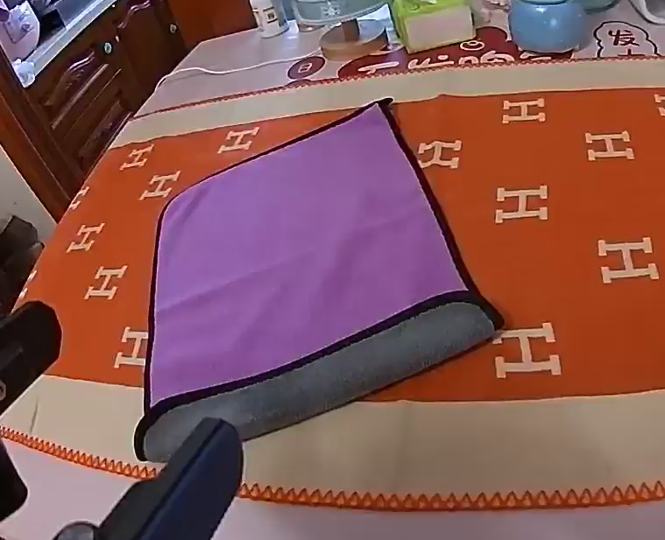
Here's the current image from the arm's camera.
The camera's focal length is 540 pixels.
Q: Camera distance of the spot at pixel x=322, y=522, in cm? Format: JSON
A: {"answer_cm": 33.3}
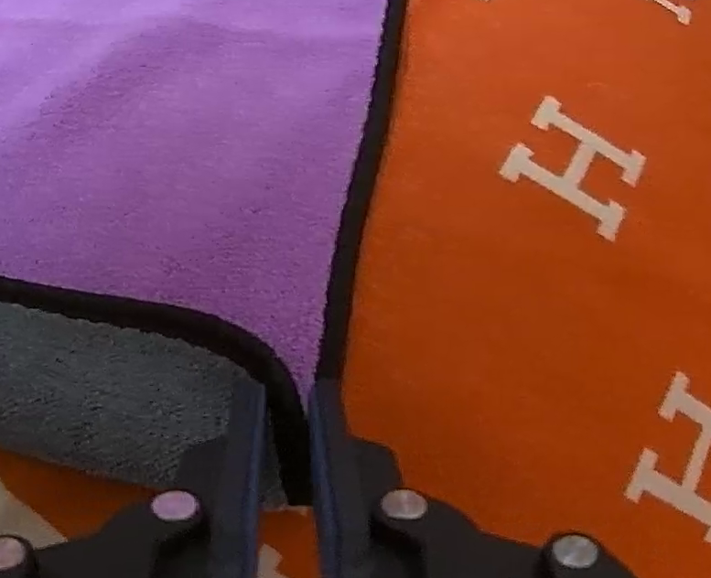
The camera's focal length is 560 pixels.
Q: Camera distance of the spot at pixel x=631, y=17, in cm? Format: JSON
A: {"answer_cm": 21.9}
